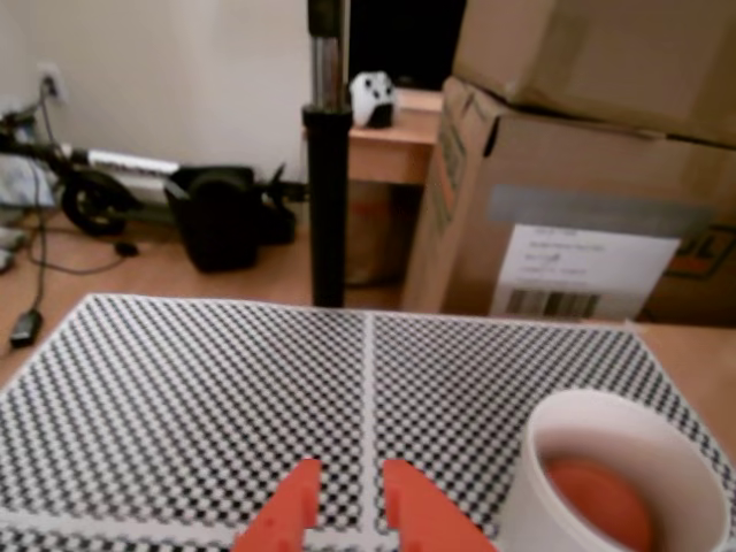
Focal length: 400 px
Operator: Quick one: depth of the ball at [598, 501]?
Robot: I'd estimate 21cm.
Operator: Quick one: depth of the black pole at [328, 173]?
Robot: I'd estimate 31cm.
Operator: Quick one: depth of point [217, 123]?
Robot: I'd estimate 104cm.
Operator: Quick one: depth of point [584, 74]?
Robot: I'd estimate 38cm.
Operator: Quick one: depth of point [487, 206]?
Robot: I'd estimate 47cm.
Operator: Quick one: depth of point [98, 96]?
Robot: I'd estimate 99cm.
